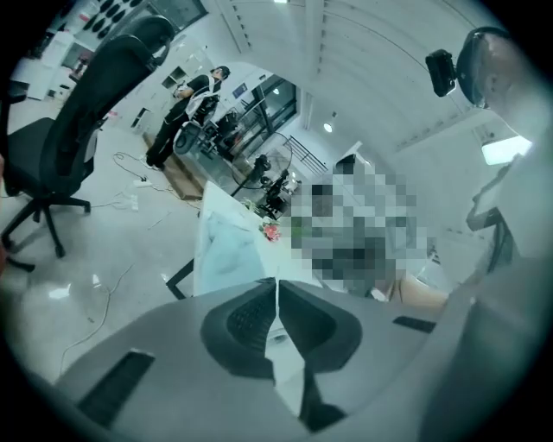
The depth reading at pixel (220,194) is 22 inches.
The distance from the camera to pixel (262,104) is 155 inches.
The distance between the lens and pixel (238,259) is 12 inches.
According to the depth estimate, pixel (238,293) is 3 inches from the camera.
